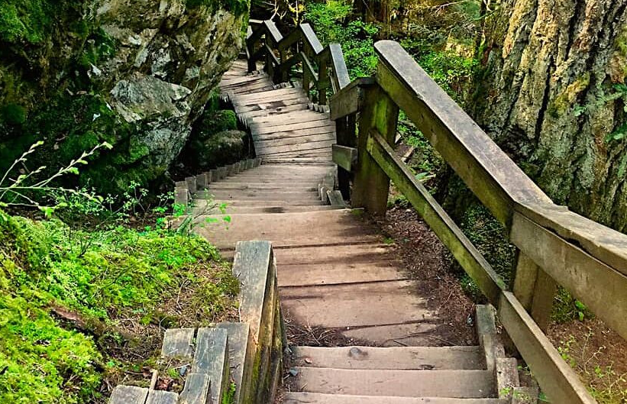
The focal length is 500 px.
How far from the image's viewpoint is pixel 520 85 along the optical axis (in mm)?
2733

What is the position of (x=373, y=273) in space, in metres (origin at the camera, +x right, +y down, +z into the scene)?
(0.39, 0.48, 3.33)

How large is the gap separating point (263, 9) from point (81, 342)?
46.2 feet

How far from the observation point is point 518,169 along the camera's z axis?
2.15 meters

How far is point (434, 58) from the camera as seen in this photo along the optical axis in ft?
25.8

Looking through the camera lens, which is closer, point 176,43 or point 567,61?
point 567,61

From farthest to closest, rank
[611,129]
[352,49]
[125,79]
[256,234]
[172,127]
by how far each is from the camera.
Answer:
[352,49], [172,127], [125,79], [256,234], [611,129]

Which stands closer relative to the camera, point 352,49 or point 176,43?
point 176,43

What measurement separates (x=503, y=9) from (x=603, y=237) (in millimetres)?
2019

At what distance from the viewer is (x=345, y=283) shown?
3.23m

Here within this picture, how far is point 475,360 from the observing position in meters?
2.49

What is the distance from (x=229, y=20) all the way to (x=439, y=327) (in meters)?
4.94

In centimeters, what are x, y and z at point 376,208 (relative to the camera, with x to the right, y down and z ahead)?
(51, 5, 408)

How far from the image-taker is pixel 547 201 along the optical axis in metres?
1.92

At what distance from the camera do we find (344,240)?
3.74 metres

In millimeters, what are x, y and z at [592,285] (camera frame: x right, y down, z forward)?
(787, 235, 1418)

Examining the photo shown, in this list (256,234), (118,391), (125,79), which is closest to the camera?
(118,391)

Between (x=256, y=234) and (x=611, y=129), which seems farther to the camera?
(x=256, y=234)

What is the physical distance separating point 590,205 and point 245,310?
5.99ft

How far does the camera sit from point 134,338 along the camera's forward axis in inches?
59.6

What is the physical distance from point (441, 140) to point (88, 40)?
313cm

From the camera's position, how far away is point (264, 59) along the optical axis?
12717mm

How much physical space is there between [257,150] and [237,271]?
6832 mm
